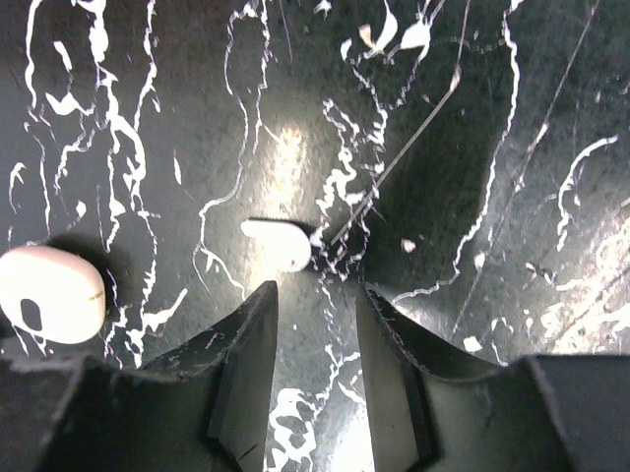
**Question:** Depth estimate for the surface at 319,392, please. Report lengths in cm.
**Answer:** 18.2 centimeters

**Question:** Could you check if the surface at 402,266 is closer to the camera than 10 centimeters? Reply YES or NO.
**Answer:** NO

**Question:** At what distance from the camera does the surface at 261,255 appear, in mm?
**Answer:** 168 millimeters

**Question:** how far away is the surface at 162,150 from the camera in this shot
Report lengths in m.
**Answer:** 0.165 meters

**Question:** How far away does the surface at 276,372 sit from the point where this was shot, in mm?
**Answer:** 185 millimeters

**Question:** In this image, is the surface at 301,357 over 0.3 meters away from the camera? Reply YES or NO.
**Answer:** NO

